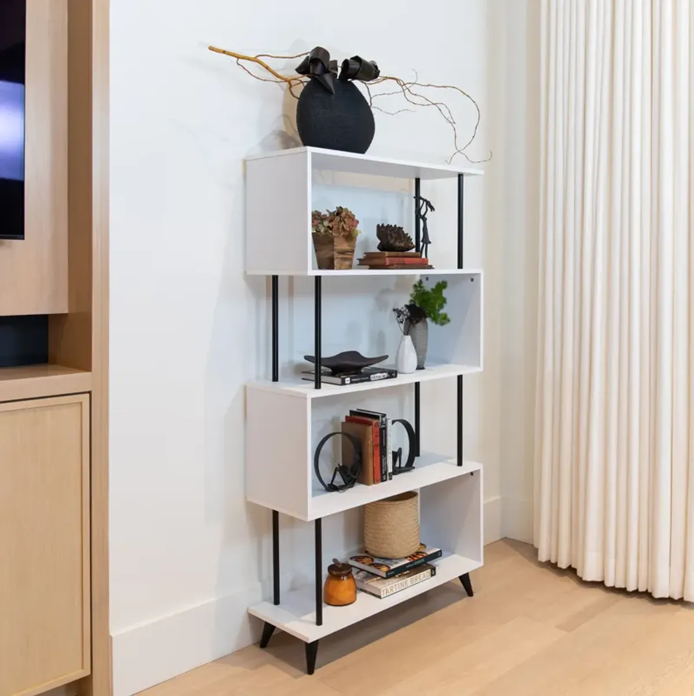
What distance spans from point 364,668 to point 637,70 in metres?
2.03

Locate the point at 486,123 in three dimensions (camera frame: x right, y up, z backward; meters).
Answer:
(0.55, 0.88, -3.14)

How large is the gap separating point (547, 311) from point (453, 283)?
0.42 metres

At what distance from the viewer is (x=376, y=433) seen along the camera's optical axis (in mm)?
2412

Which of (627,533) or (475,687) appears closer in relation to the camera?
(475,687)

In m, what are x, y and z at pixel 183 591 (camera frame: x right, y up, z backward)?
(-0.45, -0.67, -2.20)

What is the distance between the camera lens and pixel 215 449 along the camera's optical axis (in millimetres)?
2252

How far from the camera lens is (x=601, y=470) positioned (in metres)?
2.77

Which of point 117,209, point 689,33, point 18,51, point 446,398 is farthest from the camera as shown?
point 446,398

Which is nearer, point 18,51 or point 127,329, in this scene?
point 18,51

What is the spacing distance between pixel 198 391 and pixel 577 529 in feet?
4.89

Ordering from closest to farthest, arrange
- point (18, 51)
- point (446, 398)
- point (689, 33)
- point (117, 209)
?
point (18, 51) < point (117, 209) < point (689, 33) < point (446, 398)

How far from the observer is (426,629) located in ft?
8.04

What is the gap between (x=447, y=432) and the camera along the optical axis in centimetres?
305

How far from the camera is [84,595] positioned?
1789 millimetres

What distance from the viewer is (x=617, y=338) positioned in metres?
2.71

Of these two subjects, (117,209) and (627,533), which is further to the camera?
(627,533)

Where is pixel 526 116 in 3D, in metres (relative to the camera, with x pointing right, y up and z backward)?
(0.70, 0.91, -3.14)

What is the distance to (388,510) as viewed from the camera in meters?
2.53

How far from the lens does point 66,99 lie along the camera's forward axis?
72.0 inches

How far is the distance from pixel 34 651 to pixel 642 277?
6.84 feet

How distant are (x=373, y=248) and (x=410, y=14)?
0.85 metres

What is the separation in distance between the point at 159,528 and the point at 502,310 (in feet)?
5.62
